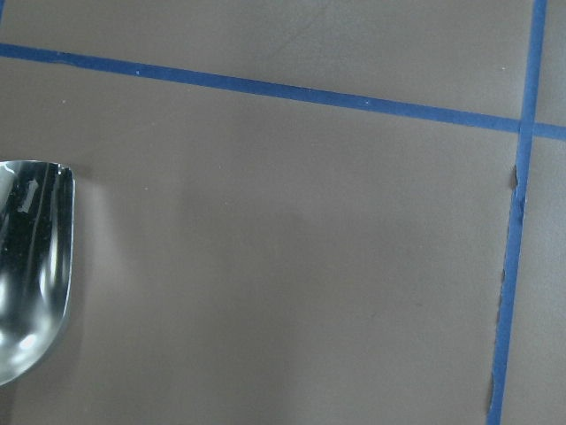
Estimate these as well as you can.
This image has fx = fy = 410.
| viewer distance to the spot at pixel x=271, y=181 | 30 centimetres. |
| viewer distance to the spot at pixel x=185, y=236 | 29 centimetres. |
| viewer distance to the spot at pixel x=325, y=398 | 29 centimetres. |
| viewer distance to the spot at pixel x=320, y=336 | 29 centimetres. |
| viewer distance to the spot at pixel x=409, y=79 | 30 centimetres. |
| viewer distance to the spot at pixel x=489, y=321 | 29 centimetres. |
